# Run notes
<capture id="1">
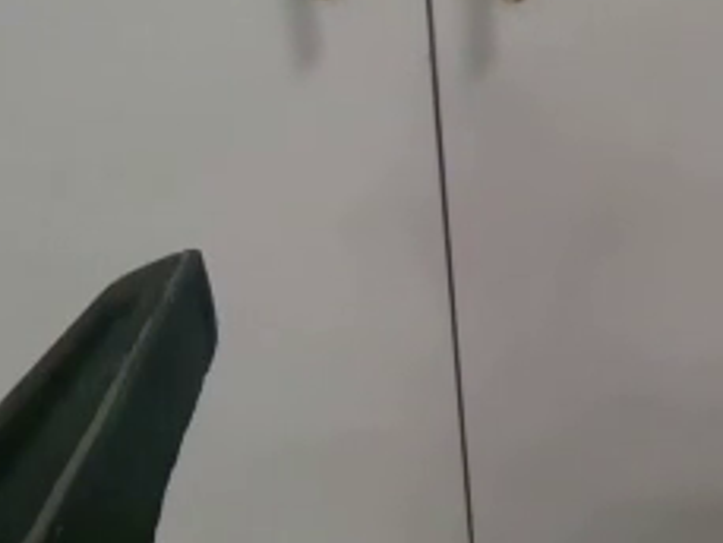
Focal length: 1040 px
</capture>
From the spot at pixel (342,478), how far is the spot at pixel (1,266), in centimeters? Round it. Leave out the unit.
23
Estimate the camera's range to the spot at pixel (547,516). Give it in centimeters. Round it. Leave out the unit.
66
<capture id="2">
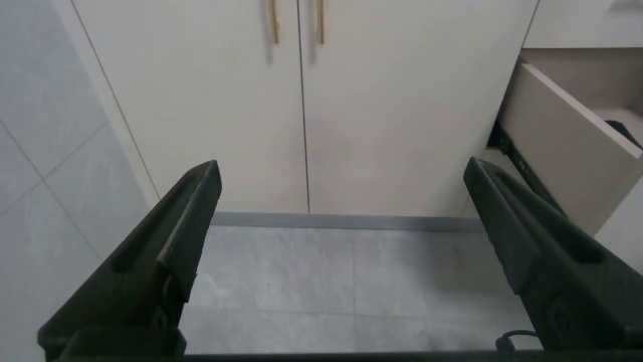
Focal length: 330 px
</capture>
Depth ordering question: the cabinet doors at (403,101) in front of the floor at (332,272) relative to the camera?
Yes.
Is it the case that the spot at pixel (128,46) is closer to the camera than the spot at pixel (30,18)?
No.
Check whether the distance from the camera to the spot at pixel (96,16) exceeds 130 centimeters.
No.
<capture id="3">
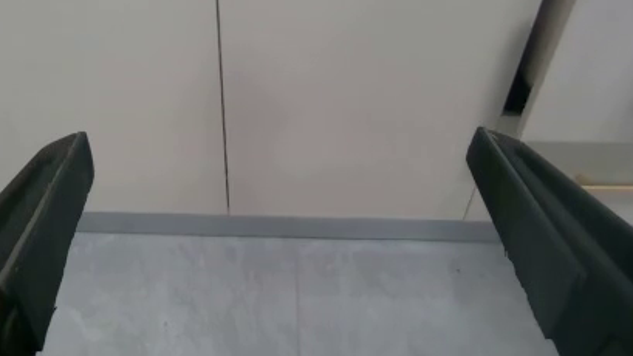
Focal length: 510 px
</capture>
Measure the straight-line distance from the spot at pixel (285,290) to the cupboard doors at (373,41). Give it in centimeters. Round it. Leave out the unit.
45
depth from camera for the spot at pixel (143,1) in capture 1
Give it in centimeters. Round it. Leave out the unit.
48
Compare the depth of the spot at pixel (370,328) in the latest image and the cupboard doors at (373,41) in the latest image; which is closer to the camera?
cupboard doors at (373,41) in the latest image
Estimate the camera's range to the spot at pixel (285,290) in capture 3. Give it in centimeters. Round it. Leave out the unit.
88
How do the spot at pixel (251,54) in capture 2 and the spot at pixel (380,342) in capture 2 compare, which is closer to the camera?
spot at pixel (251,54) in capture 2
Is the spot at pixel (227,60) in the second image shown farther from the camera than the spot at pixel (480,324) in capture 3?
No.
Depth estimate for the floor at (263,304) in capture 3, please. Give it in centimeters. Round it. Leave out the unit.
86
